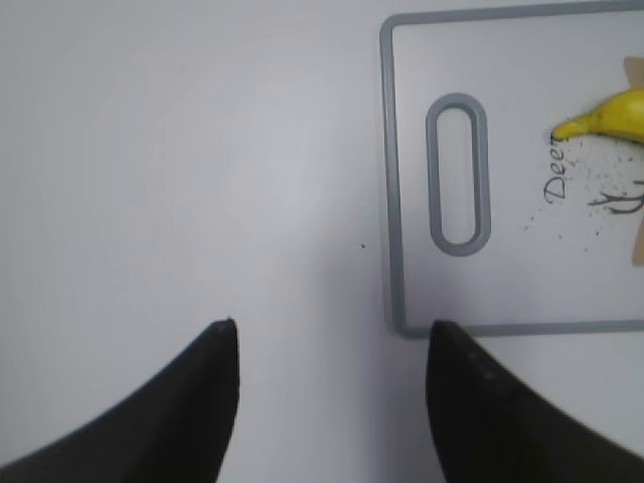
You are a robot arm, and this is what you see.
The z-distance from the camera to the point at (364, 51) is 34.2 cm.
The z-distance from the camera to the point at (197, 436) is 8.8 cm.
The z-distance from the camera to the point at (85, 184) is 36.4 cm.
